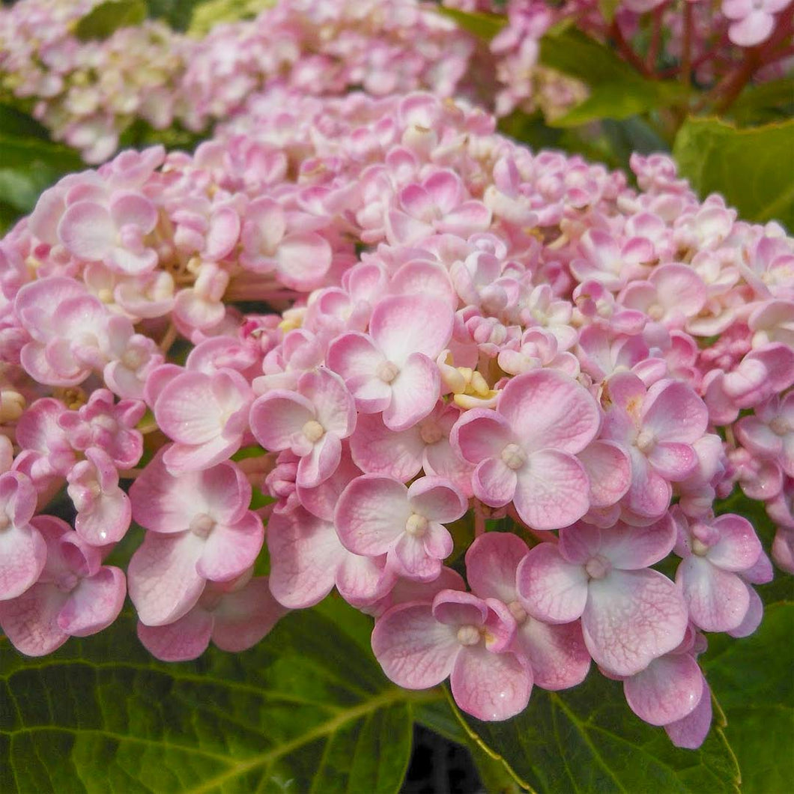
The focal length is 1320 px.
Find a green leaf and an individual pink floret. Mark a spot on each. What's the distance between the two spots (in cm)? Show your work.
Green leaf: pixel (604, 80), depth: about 39.5 cm
Individual pink floret: pixel (608, 591), depth: about 22.0 cm
Offset in the image plane: about 13.0 cm
Depth offset = 39.5 - 22.0 = 17.5 cm
Total distance = sqrt(offset in the image plane^2 + depth offset^2) = sqrt(13.0^2 + 17.5^2) = 21.8 cm
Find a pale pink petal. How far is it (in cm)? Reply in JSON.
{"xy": [632, 619], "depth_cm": 21.8}
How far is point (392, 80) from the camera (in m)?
0.402
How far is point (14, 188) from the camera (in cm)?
40.3
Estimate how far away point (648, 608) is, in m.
0.219
